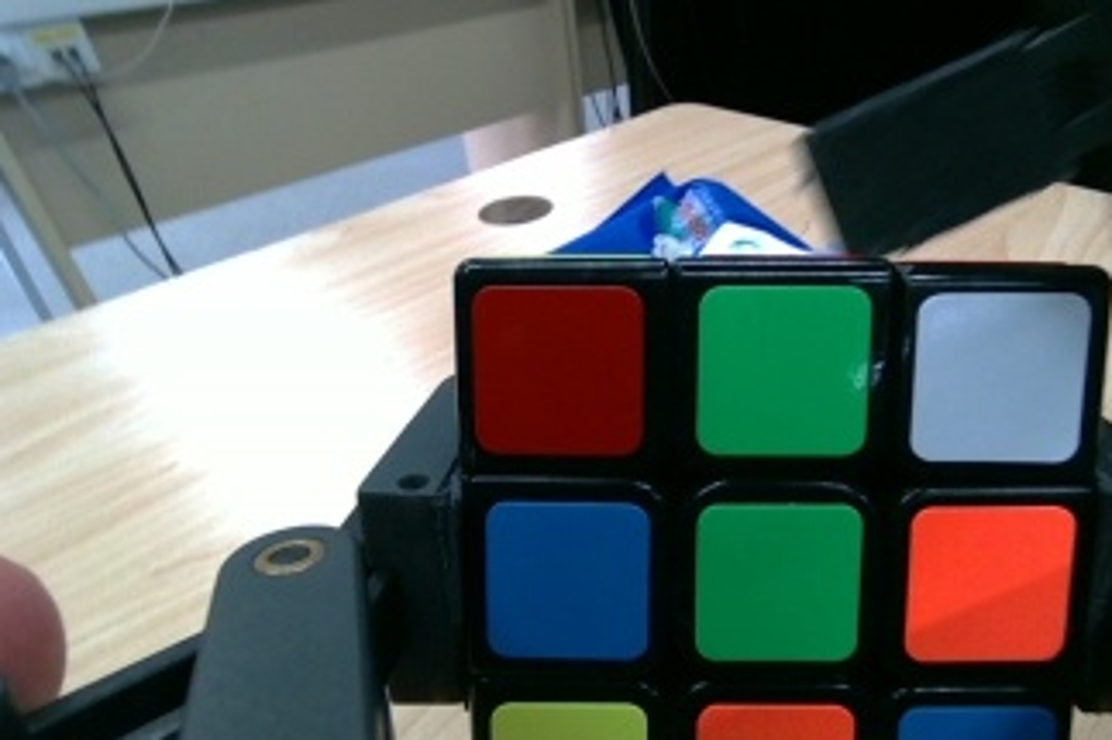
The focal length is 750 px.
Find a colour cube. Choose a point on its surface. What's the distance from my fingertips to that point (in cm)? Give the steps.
Where the fingertips would meet: at (729, 415), depth ≈ 11.2 cm
Colour cube: at (779, 449), depth ≈ 7.2 cm
Ahead = object depth - fingertip depth = 7.2 - 11.2 = -4.0 cm
Right of the fingertips ≈ 0.1 cm
Down from the fingertips ≈ 0.3 cm
Straight-line distance = √(ahead² + right² + down²) = √((-4.0)² + 0.1² + 0.3²) = 4.0 cm
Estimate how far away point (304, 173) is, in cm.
150.6
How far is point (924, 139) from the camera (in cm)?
11.8
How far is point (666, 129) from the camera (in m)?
0.615
